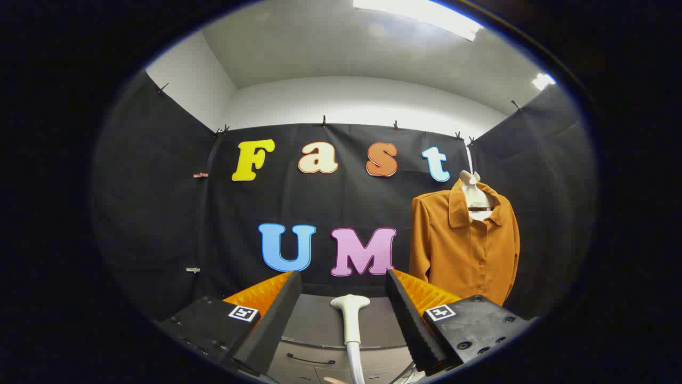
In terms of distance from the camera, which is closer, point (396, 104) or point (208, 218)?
point (208, 218)

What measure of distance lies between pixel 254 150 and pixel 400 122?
1.084 meters

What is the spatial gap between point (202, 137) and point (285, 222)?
91.5cm

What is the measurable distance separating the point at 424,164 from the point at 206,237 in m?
1.542

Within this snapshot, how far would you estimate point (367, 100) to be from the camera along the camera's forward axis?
1213 mm

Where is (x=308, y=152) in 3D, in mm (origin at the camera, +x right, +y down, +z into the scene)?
(-219, -322, 1010)

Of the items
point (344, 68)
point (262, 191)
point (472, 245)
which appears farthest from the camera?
point (344, 68)

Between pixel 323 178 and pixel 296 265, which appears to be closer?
pixel 296 265

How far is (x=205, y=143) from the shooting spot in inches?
34.12

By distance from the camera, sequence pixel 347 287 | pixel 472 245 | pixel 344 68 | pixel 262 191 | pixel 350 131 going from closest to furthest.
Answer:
pixel 472 245 < pixel 347 287 < pixel 262 191 < pixel 350 131 < pixel 344 68

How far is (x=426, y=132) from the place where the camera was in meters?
1.168

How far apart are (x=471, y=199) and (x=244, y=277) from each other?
1163 mm

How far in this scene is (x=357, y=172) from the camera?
1016 mm

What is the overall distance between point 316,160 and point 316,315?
2.945ft

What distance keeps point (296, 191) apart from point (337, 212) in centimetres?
26.7

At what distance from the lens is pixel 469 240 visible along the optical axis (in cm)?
39.0

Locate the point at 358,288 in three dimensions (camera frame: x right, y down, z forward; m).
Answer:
(0.076, 0.558, 0.830)

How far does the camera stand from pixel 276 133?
1.025 m

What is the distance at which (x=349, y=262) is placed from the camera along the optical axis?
87.5 centimetres

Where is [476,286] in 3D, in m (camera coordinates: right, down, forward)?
(0.390, 0.297, 0.337)

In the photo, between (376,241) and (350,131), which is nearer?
(376,241)

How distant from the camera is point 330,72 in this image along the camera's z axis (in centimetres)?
124.7

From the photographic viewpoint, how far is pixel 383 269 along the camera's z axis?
870 millimetres
